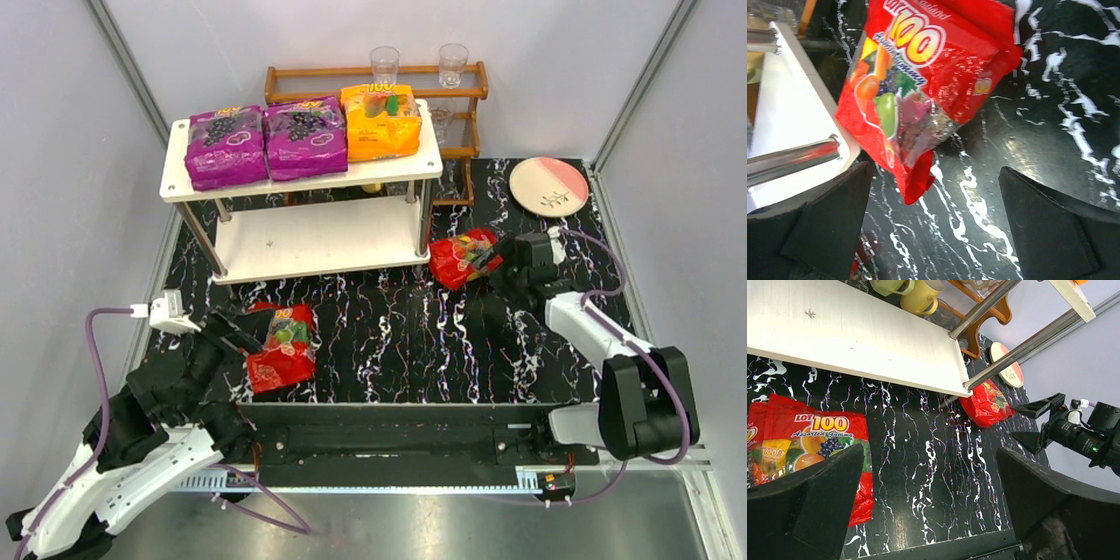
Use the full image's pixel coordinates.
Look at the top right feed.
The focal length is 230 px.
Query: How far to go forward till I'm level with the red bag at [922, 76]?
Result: Ignoring sideways offset, the red bag at [922, 76] is ahead of the fingertips along the approach axis by 4.8 cm.
